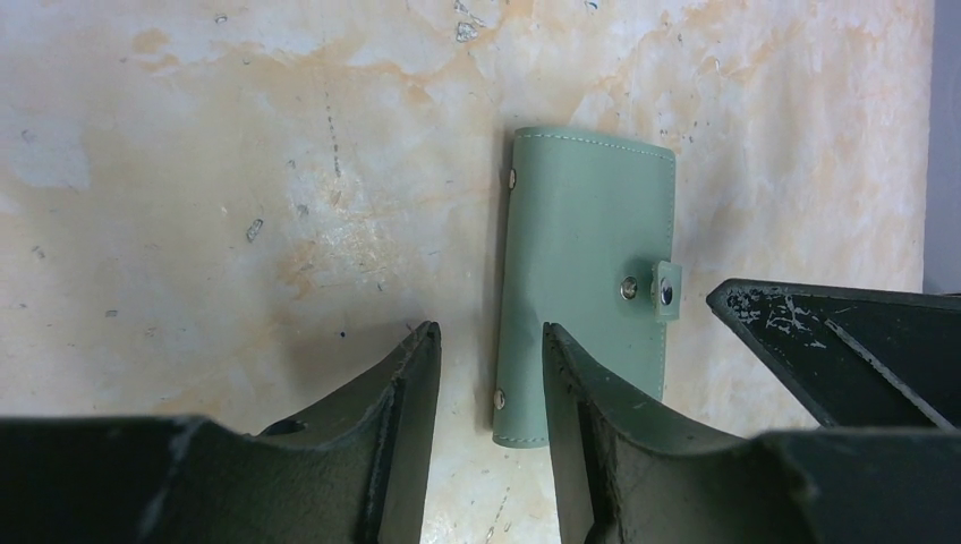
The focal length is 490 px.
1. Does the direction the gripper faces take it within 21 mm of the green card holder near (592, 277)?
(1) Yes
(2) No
2
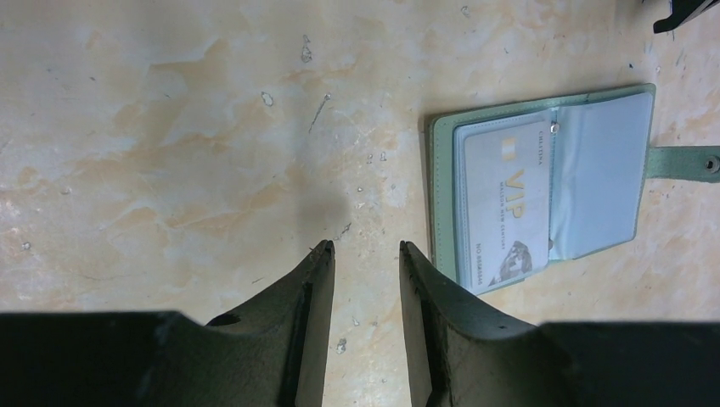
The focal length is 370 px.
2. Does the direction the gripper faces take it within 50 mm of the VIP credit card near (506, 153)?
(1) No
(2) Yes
1
